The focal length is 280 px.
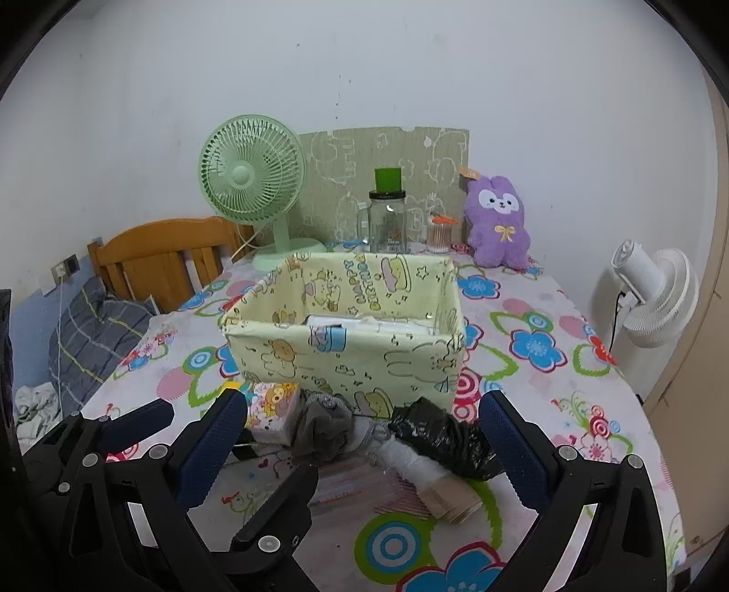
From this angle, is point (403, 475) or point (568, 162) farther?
point (568, 162)

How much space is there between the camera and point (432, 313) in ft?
1.095

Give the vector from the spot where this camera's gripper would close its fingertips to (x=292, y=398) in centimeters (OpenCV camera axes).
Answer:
(-5.6, 3.1, 7.8)

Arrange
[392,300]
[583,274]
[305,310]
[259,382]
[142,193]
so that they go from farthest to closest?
[142,193] → [583,274] → [305,310] → [392,300] → [259,382]

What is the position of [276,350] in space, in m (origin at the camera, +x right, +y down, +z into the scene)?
(-0.068, 0.031, 0.216)

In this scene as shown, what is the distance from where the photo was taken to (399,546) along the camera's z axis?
0.463 ft

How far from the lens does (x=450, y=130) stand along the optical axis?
0.517 metres

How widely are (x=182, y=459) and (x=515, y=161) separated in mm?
738

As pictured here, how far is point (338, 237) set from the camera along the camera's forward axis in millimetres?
701

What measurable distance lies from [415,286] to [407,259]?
33 millimetres

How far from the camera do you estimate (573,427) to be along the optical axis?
19.7 centimetres

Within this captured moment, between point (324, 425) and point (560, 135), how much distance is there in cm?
77.3

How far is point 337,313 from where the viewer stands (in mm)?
363

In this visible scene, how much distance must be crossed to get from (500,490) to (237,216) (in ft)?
1.894

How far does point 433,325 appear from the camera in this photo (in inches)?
13.21

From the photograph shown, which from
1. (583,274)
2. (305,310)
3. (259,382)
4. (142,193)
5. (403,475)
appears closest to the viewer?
(403,475)

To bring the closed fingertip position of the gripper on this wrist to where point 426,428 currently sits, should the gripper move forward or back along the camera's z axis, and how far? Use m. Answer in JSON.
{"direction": "forward", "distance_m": 0.058}

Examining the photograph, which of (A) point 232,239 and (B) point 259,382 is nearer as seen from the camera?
(B) point 259,382

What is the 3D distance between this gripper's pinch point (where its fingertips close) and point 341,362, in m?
0.083

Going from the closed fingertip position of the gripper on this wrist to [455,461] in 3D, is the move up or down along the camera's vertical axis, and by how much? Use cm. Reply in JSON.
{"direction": "down", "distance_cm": 7.2}

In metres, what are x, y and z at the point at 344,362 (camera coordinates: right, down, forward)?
(-0.013, 0.038, 0.210)

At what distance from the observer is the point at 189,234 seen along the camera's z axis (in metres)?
0.717

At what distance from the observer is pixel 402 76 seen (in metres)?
0.463

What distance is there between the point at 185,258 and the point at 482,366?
917 millimetres

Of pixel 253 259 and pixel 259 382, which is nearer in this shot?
pixel 259 382

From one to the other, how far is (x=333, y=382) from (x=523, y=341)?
0.251 meters

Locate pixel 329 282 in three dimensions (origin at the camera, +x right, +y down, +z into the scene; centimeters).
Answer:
(-4.1, -3.7, 34.5)
